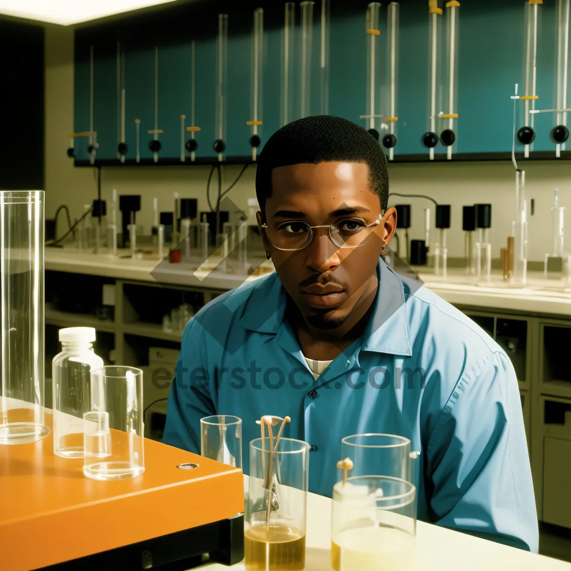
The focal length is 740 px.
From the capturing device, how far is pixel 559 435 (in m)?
2.34

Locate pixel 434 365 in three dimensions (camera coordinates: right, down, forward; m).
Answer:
(0.25, 0.13, 1.22)

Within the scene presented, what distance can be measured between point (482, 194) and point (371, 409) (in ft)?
7.27

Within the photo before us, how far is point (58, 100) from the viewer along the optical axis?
489 centimetres

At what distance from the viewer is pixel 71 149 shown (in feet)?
15.1

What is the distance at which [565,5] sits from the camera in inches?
112

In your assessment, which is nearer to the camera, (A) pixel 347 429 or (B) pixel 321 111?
(A) pixel 347 429

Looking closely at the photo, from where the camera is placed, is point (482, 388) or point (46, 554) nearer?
point (46, 554)

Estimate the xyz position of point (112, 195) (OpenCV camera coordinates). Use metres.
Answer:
(-1.09, -0.57, 4.62)

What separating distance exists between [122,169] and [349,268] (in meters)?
3.58

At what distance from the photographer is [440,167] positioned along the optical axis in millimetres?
3355

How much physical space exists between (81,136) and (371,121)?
6.94 ft

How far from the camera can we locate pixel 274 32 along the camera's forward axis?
3760 mm

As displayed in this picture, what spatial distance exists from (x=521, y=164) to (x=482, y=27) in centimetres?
60

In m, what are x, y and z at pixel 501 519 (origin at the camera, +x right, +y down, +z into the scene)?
(0.30, 0.33, 1.04)

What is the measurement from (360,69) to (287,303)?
7.62 feet

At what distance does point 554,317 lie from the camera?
7.56 ft

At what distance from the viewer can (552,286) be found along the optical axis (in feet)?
8.75

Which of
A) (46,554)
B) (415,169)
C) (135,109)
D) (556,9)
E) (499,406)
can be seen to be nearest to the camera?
(46,554)

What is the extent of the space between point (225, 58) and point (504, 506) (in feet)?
11.0

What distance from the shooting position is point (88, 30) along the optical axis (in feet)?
15.1

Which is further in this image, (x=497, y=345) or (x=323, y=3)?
(x=323, y=3)

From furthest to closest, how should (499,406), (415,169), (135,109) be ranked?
(135,109)
(415,169)
(499,406)
